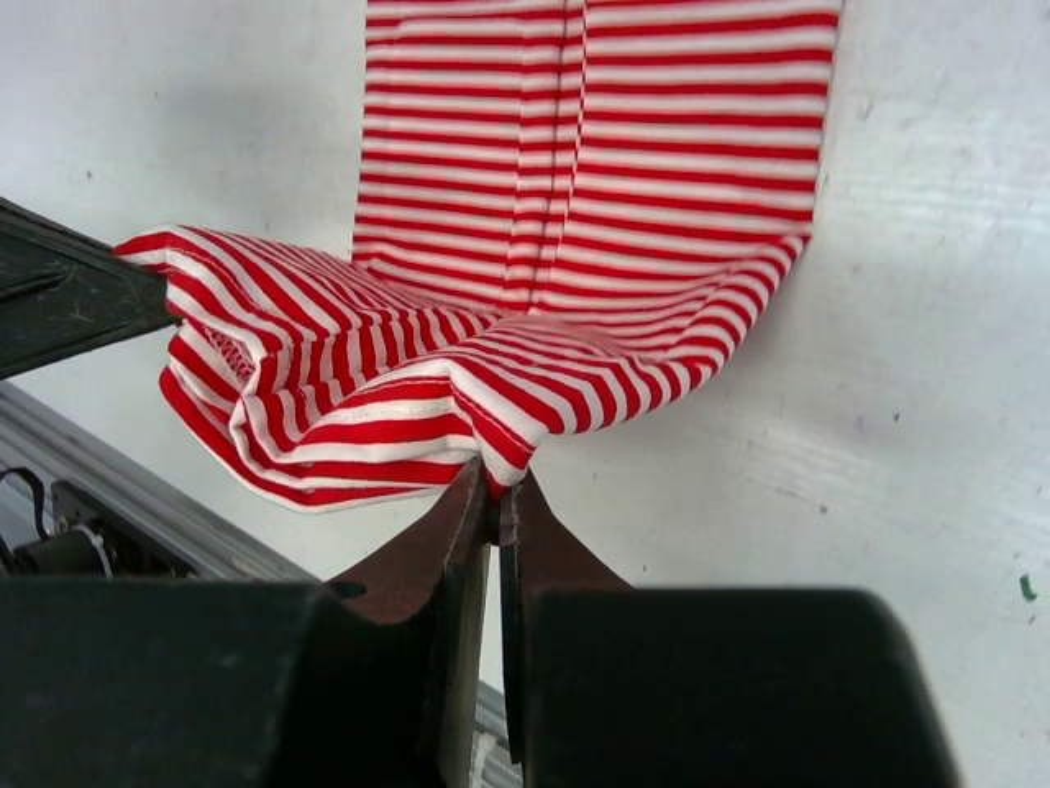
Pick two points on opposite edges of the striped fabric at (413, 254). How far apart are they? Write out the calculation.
True size ≈ 22.2 cm
Edge pixels: (122, 254), (799, 254)
Size in pixels = 799 - 122 = 677 px
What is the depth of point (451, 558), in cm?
8.7
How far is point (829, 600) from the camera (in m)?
0.034
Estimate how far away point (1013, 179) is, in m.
0.181
